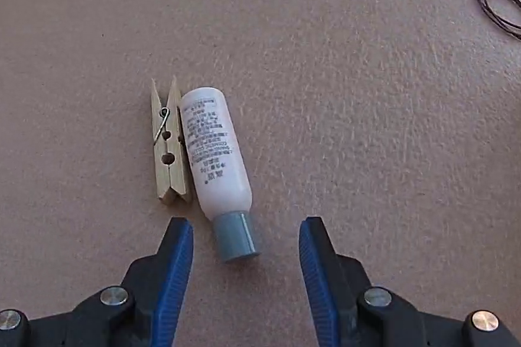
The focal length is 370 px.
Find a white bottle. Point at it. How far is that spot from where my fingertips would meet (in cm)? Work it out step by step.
Where the fingertips would meet: pixel (247, 234), depth ≈ 12.9 cm
White bottle: pixel (224, 195), depth ≈ 13.3 cm
Forward = object depth - fingertip depth = 13.3 - 12.9 = 0.4 cm
Right of the fingertips ≈ -0.8 cm
Down from the fingertips ≈ -1.4 cm
Distance = √(forward² + right² + down²) = √(0.4² + (-0.8)² + (-1.4)²) = 1.7 cm
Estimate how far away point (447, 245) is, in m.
0.134
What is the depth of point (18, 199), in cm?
15.1
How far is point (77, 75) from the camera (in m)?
0.185
